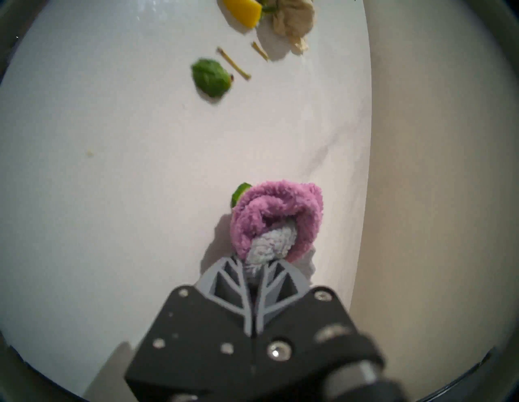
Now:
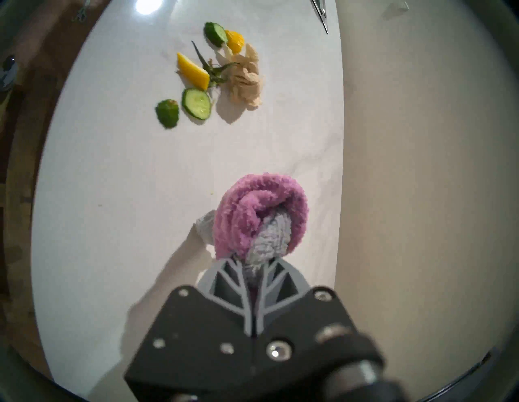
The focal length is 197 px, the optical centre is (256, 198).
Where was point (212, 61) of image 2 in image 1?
out of view
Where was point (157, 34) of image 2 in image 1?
out of view
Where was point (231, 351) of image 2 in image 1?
on the gripper
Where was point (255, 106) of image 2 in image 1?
[301, 50]
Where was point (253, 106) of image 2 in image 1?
[298, 49]
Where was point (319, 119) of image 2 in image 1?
[355, 85]
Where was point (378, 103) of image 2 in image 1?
[408, 78]
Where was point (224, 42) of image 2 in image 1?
out of view
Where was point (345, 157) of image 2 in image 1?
[371, 133]
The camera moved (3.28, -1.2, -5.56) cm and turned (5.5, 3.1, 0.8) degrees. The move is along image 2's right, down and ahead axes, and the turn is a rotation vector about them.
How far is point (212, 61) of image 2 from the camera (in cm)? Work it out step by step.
In image 1: out of view, so can't triangulate
Depth by eye ≈ 18.7 cm
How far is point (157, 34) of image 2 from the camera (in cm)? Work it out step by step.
In image 1: out of view, so can't triangulate
Depth by eye ≈ 13.3 cm
